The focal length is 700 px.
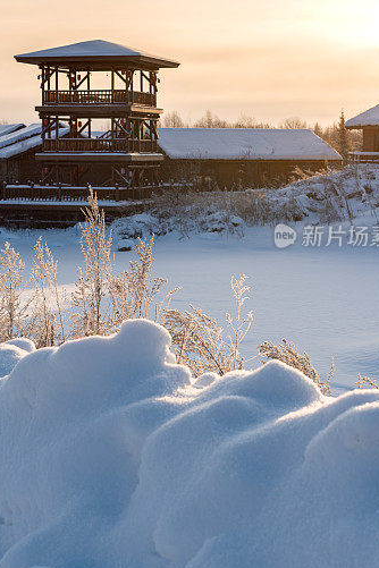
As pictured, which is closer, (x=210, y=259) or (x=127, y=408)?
(x=127, y=408)

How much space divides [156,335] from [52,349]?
43 centimetres

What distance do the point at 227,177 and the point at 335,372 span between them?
31.3 meters

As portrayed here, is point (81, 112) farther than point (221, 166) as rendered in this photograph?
No

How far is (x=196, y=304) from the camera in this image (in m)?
11.5

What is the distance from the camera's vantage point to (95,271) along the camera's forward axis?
657 cm

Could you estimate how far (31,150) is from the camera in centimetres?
3591

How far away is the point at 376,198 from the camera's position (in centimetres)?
2215

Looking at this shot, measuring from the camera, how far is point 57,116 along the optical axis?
2688cm

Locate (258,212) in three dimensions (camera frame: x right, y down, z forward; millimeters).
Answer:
(2166, -2268, 22128)

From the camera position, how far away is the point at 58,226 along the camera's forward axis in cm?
2613

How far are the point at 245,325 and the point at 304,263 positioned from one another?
6637mm

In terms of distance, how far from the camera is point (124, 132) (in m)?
27.0

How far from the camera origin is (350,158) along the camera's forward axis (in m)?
44.2

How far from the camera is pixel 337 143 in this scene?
6383 centimetres

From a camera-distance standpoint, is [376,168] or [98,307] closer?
[98,307]

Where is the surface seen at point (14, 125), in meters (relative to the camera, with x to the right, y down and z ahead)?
(-11.93, -10.80, 46.37)

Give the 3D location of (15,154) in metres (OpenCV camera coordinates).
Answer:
(-9.03, -6.70, 35.43)

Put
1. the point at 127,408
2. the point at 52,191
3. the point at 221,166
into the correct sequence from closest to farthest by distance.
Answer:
the point at 127,408 < the point at 52,191 < the point at 221,166

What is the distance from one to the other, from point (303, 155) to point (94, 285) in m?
34.0

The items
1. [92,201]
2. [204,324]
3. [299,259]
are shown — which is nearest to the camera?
[204,324]

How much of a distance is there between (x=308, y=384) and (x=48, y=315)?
4407mm

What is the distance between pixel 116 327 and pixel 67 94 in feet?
73.4
